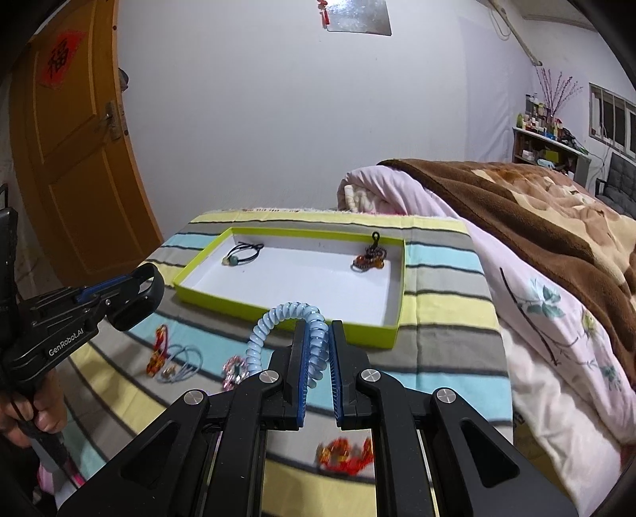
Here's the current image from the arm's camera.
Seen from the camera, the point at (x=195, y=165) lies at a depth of 44.1 inches.
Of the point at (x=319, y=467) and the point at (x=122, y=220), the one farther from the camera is the point at (x=122, y=220).
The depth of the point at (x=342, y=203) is 31.3 inches.
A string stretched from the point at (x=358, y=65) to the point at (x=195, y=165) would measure 41.1 inches.
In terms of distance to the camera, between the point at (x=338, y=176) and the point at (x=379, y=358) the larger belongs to the point at (x=338, y=176).
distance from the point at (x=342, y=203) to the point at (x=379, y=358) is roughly 25.8 inches
